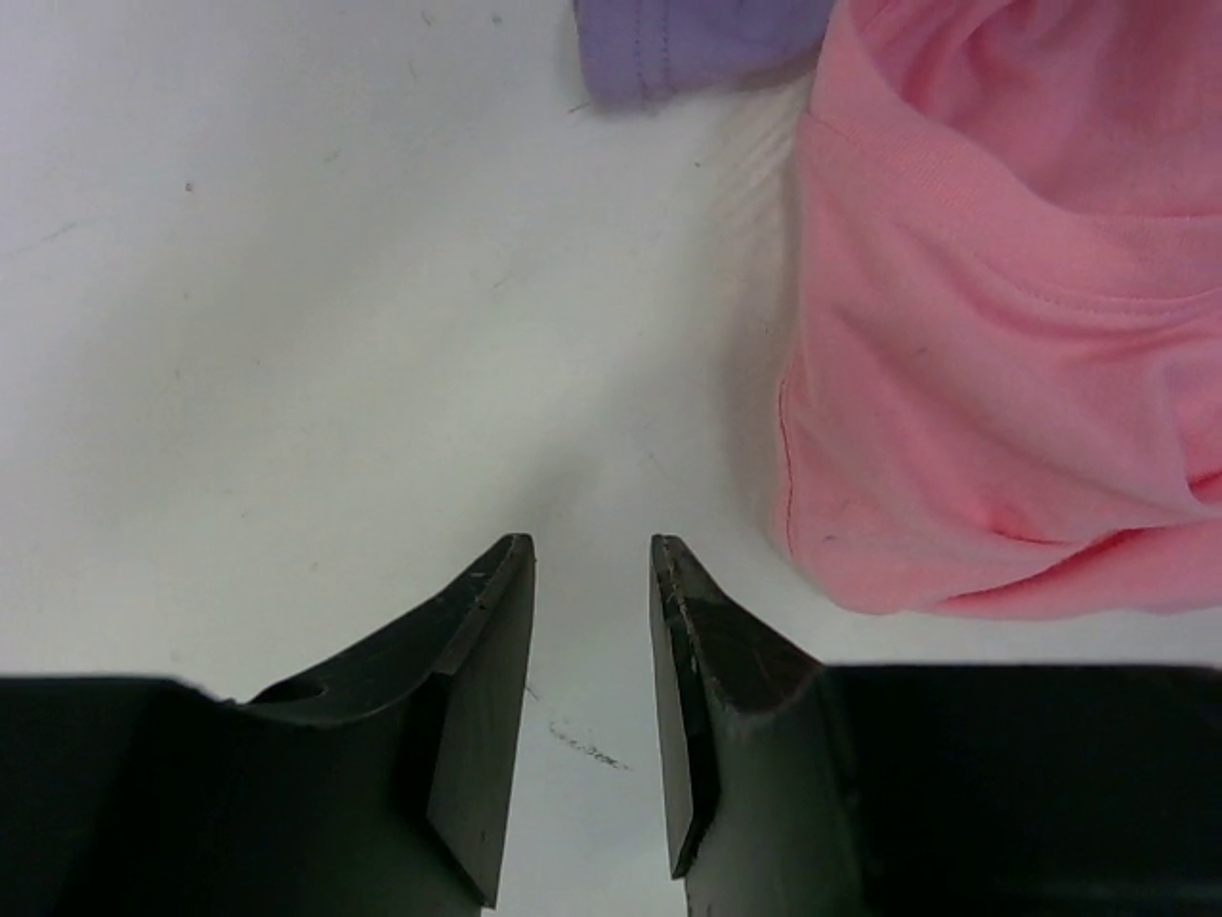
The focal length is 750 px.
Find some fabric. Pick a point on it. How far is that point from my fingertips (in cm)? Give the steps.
Where the fingertips would meet: pixel (586, 551), depth ≈ 14.9 cm
Fabric: pixel (646, 48), depth ≈ 16.7 cm
Forward = object depth - fingertip depth = 16.7 - 14.9 = 1.8 cm
Right of the fingertips ≈ 1.3 cm
Down from the fingertips ≈ -11.1 cm
Distance = sqrt(forward^2 + right^2 + down^2) = sqrt(1.8^2 + 1.3^2 + (-11.1)^2) = 11.3 cm
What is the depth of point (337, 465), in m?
0.221
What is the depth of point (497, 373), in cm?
20.5
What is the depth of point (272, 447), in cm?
22.5
